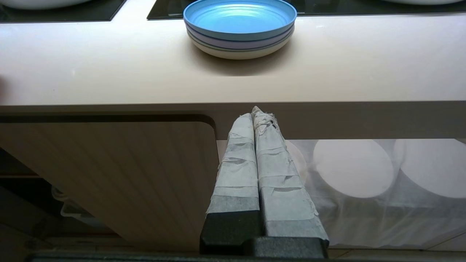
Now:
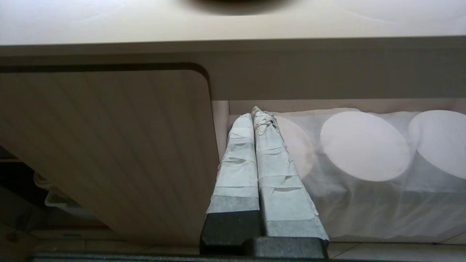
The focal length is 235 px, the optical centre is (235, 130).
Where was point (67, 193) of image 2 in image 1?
[86, 208]
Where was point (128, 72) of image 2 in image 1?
[150, 122]
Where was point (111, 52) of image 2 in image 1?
[137, 109]
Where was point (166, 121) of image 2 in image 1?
[178, 155]
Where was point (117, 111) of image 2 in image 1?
[138, 148]
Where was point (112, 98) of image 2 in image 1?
[134, 139]
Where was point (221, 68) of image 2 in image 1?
[224, 120]
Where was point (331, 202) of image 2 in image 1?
[322, 215]
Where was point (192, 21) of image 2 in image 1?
[201, 81]
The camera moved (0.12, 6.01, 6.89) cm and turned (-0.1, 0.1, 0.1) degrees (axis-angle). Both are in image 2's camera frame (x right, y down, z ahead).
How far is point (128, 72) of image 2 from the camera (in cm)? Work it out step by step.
Same point in image 1: (150, 122)
Lens distortion: small
With the camera's turn undone = (150, 122) rotated by (0.1, -0.1, -0.1) degrees = (150, 122)
Parallax in y = 122 - 72 = 50 px
Pixels from centre = 122 - 130 = -8 px
Depth = (focal length · move down - pixels from centre · move ahead) / parallax = (235 · 6.01 - (-8) · 6.89) / 50 = (1412.35 - (-55.12)) / 50 = 1467.47 / 50 = 29.3 cm
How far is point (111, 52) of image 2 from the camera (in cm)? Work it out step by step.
Same point in image 1: (137, 109)
Lens distortion: small
With the camera's turn undone = (137, 109) rotated by (0.1, -0.1, -0.1) degrees = (136, 109)
Parallax in y = 109 - 52 = 57 px
Pixels from centre = 109 - 130 = -21 px
Depth = (focal length · move down - pixels from centre · move ahead) / parallax = (235 · 6.01 - (-21) · 6.89) / 57 = (1412.35 - (-144.69)) / 57 = 1557.04 / 57 = 27.3 cm
